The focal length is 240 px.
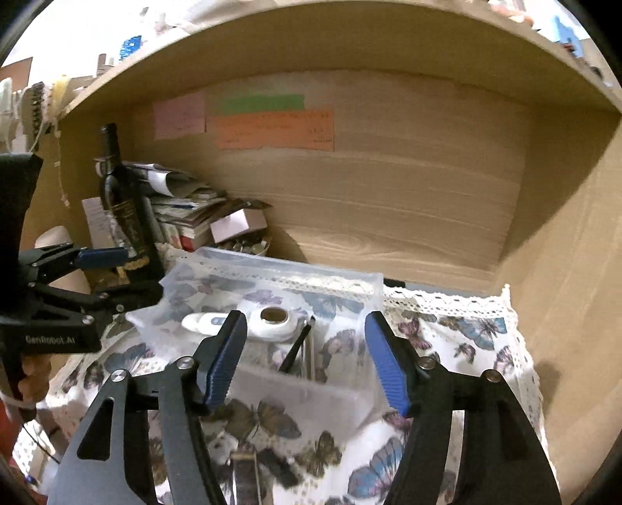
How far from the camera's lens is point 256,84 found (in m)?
0.309

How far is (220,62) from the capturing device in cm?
22.7

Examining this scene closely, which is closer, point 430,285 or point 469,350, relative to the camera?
point 469,350

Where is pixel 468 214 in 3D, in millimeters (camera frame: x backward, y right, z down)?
(-315, 261, -70)

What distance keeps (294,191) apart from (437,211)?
0.776 feet

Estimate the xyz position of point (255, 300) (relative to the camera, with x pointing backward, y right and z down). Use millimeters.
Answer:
(-345, -73, 62)

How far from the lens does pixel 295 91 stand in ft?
0.996

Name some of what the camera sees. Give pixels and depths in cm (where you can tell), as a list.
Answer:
- clear plastic bin (295,384)
- dark bottle (124,210): 28.7 cm
- orange note (274,128): 34.4 cm
- small white box (237,224): 36.7 cm
- butterfly-print cloth (458,335): 27.4 cm
- white thermometer (253,322): 26.7 cm

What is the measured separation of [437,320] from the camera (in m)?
0.300

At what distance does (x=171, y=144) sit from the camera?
40.6cm

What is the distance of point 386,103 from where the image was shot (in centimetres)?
27.7

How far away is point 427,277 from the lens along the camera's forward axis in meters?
0.389

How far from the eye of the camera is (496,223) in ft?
0.989

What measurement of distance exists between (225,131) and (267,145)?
0.088m

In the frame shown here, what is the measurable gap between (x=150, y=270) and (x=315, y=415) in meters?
0.342

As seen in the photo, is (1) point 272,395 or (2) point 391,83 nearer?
(1) point 272,395

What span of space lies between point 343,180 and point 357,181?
0.022 meters

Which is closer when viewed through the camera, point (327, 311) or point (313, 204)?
point (327, 311)
